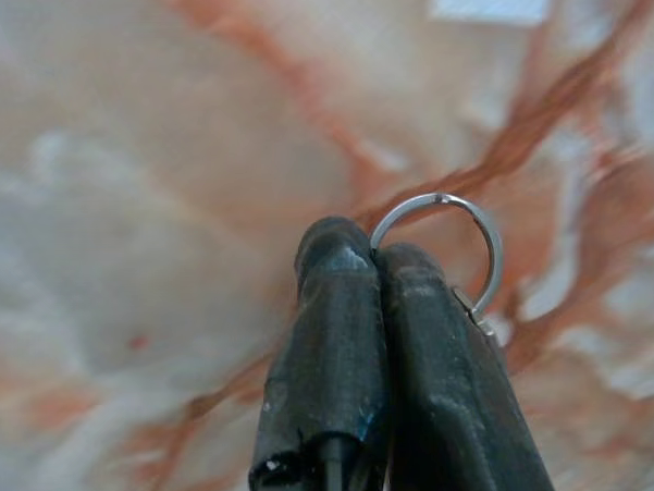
Between the point at x=8, y=419 and the point at x=207, y=439, how much farther out is the latter in cm?

2.3 centimetres

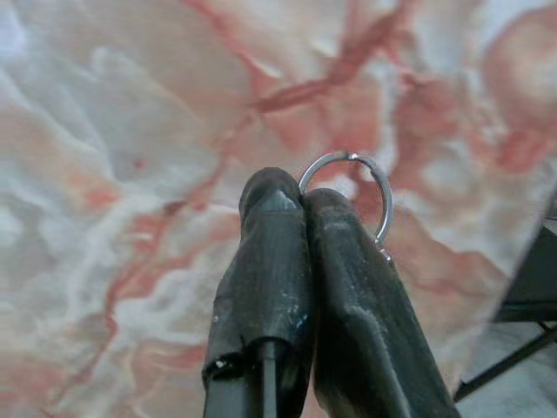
Between the point at x=254, y=38 and the point at x=166, y=399, how much farther out is the latter in cm?

12.5 centimetres

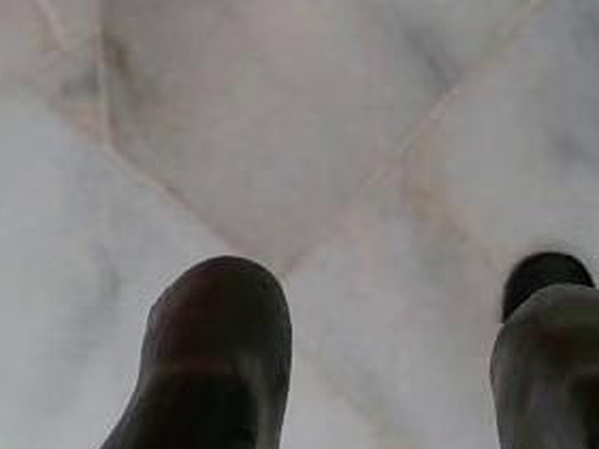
Between the point at x=587, y=298 and the point at x=75, y=90, how much farther out is the latter in cm?

60.3 centimetres

